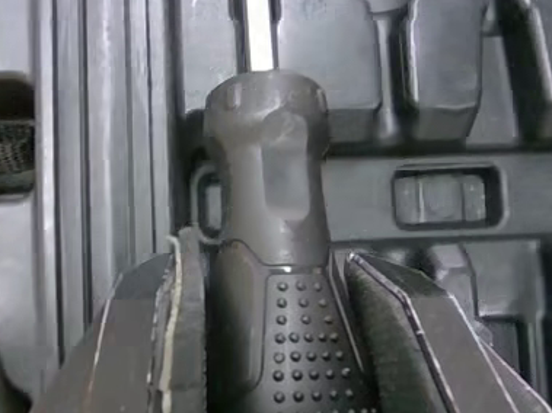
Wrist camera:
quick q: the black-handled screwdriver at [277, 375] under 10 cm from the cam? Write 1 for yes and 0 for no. 1
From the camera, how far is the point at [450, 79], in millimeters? 119 mm
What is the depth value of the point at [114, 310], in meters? 0.066 m
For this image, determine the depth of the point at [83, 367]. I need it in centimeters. 6.0 cm
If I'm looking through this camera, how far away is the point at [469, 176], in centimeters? 12.7 cm
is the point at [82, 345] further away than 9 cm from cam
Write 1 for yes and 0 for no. 0
